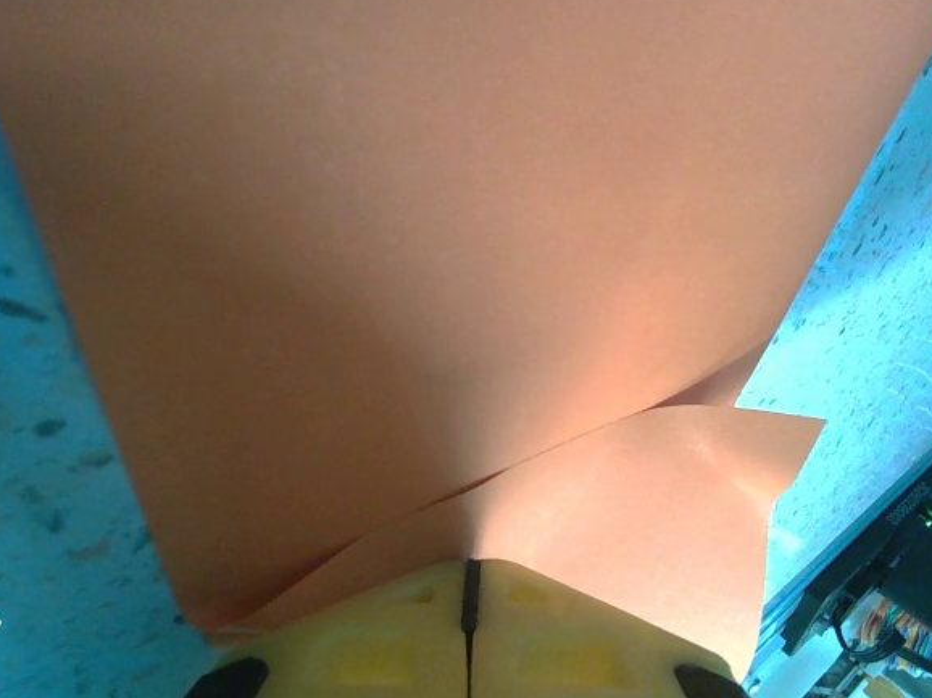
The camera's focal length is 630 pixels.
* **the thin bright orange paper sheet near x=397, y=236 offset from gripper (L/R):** 0.6 centimetres left.
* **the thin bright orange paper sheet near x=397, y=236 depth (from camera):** 5.4 centimetres.
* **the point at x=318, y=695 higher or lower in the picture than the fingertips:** Lower.
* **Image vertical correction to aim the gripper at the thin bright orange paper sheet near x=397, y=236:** Up.
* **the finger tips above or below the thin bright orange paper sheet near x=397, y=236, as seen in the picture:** Below.
